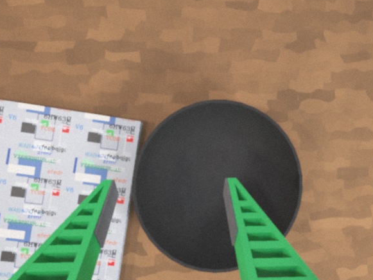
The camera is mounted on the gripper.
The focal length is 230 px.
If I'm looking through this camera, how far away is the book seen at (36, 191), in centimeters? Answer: Somewhere near 22.6 cm.
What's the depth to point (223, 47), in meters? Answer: It's 0.257 m away.
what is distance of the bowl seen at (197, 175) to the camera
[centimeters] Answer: Its depth is about 24.9 cm.
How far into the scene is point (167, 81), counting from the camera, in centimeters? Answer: Its depth is about 25.2 cm.
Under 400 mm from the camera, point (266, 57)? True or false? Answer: true
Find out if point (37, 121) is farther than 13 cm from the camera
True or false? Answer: true
